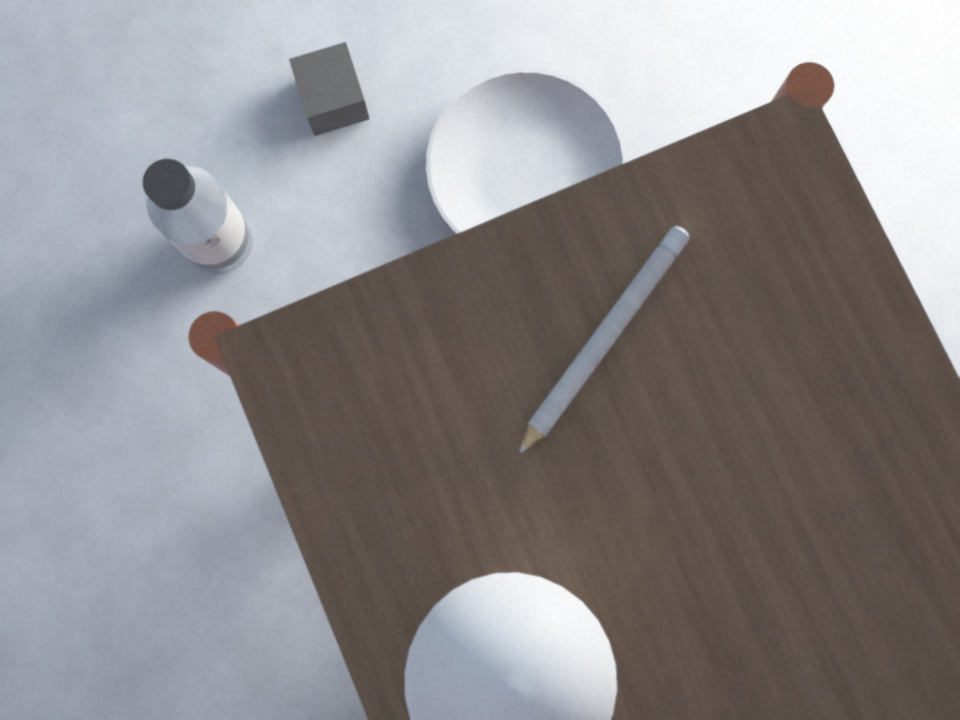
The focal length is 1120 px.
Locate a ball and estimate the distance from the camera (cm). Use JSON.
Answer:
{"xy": [510, 655], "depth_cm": 32.4}

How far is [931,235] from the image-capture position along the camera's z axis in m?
0.840

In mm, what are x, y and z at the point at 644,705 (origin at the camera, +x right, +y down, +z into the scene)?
(57, 119, 384)

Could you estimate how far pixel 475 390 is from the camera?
0.402 m

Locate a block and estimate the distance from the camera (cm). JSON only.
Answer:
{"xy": [329, 89], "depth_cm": 82.0}

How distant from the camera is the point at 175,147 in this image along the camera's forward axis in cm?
85.3

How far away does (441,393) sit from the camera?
0.402m

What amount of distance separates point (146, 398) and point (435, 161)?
276 millimetres

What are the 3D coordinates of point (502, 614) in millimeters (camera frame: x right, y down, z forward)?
(7, 76, 332)

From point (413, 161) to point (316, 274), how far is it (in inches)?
4.48

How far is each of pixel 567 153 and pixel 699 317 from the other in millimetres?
463

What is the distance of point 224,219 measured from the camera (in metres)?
0.754

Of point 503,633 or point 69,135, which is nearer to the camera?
point 503,633

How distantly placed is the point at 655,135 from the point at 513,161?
111 mm

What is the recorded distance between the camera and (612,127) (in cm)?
82.5

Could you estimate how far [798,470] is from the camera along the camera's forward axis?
397 mm

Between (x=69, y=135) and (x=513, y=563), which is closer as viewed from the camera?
(x=513, y=563)

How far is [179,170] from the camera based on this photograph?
70.1 cm

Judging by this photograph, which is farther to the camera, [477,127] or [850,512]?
[477,127]
